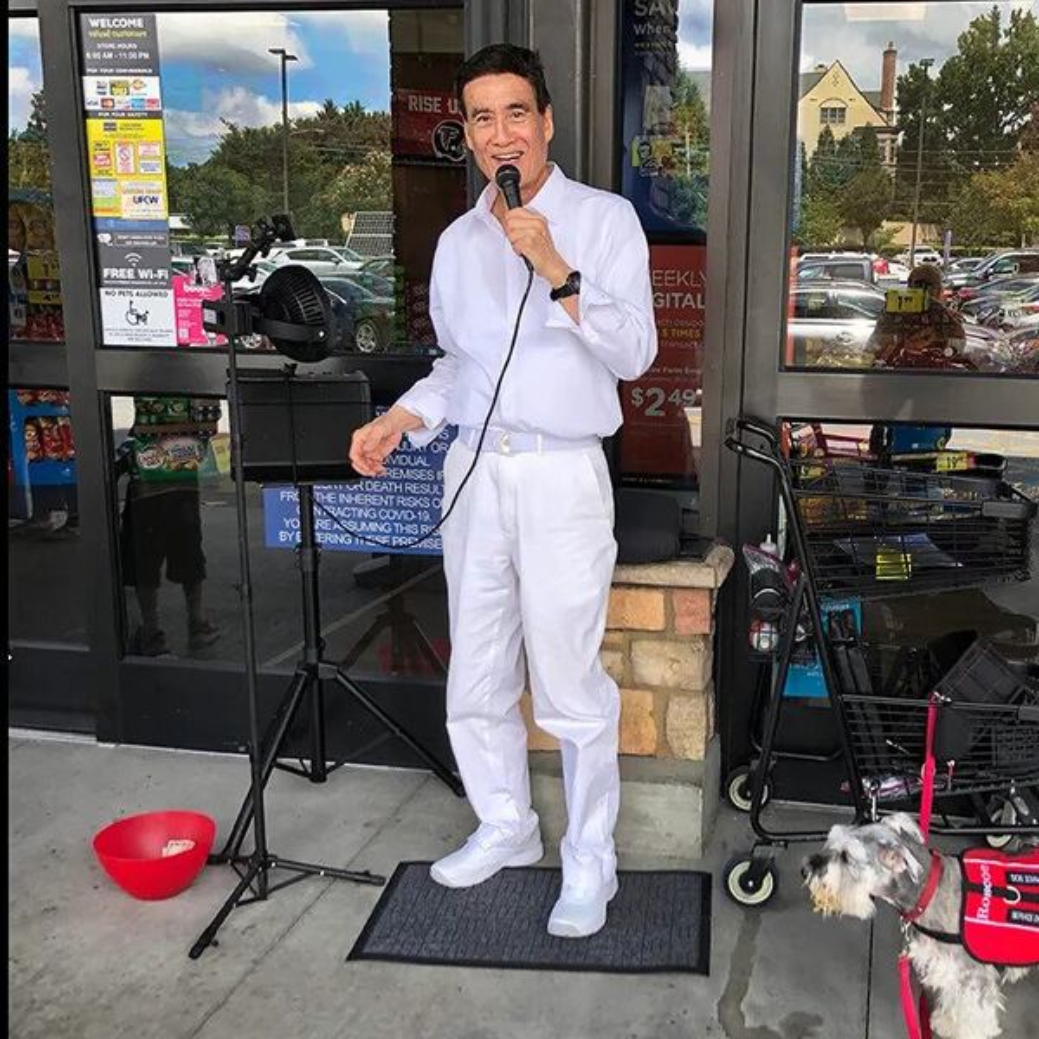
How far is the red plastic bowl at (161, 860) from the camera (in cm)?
309.2
